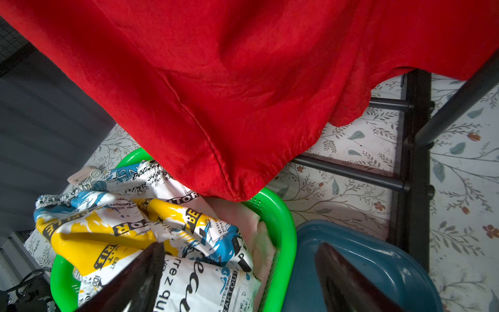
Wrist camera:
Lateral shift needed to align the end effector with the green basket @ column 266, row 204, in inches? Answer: 1.4 inches right
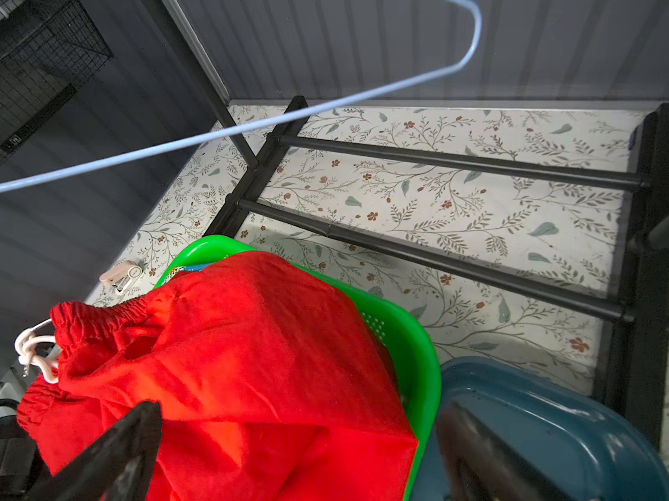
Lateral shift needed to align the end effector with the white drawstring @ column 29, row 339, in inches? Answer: 8.8 inches left
